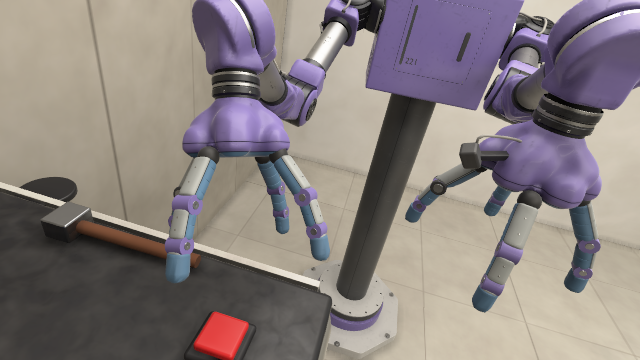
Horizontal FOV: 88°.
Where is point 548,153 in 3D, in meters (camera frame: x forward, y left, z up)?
(0.356, -0.243, 0.028)

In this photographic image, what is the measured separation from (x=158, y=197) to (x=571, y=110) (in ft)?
4.74

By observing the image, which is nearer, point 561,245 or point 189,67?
point 189,67

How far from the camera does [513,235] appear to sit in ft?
1.18

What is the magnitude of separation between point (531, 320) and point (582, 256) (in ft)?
5.73

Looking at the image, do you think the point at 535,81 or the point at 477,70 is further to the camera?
the point at 477,70

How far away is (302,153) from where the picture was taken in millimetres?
2862

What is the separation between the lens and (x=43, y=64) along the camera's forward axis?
802 millimetres

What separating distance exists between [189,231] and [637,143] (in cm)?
295.7

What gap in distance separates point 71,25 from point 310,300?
90.0 cm

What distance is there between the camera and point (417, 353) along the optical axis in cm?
152.7

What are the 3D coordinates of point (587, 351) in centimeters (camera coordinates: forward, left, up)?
(169.7, -135.8, -87.0)

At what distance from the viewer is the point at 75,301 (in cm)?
46.5

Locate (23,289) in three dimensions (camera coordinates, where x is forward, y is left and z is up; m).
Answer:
(0.466, 0.414, -0.153)

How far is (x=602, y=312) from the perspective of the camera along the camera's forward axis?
1947 mm

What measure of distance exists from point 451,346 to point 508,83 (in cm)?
143.1

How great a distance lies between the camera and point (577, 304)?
1.97m

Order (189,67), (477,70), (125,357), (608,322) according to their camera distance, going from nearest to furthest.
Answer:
(125,357), (477,70), (189,67), (608,322)

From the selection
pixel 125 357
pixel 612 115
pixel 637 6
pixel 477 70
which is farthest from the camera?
pixel 612 115

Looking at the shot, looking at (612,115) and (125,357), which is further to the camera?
(612,115)

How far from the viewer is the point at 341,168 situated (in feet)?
9.33

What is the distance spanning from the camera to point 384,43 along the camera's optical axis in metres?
0.94

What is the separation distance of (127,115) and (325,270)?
3.592ft
